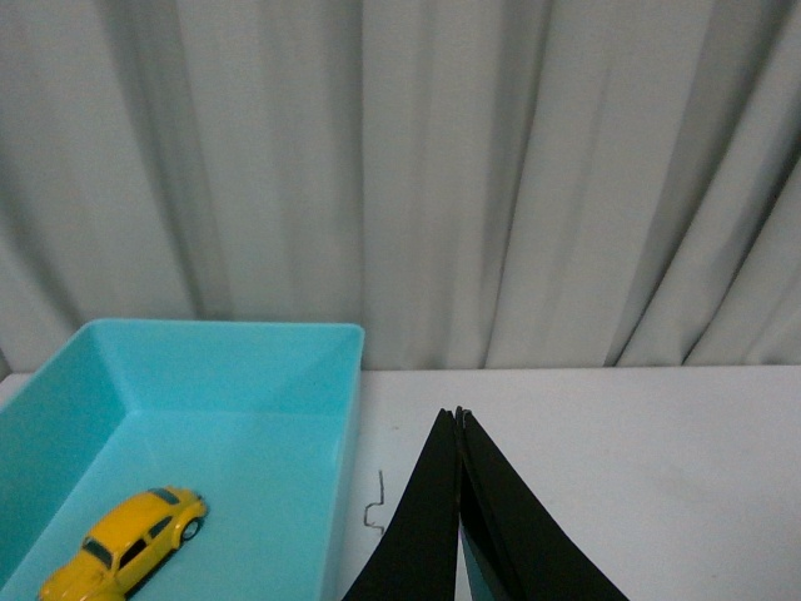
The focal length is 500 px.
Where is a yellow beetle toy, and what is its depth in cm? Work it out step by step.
Position in the image: (125, 545)
Edges: (95, 523), (147, 576)
Size in the image = √((147 - 95)² + (576 - 523)²) = 74 px
Physical size ≈ 4.9 cm
Depth = focal length · physical size / size in the image = 500 · 4.9 / 74 = 33.1 cm
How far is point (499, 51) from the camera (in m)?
0.355
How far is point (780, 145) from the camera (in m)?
0.400
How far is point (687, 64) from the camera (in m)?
0.358
